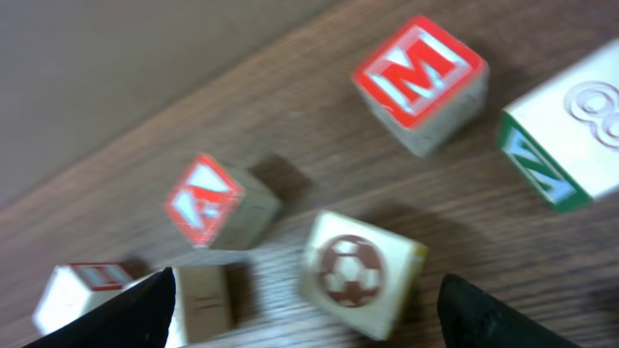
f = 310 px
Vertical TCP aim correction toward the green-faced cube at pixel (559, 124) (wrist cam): up
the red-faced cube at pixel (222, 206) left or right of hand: left
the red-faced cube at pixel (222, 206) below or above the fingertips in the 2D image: above
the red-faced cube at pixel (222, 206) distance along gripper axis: 3.2 centimetres
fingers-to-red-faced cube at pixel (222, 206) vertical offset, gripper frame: up: 1.0 centimetres
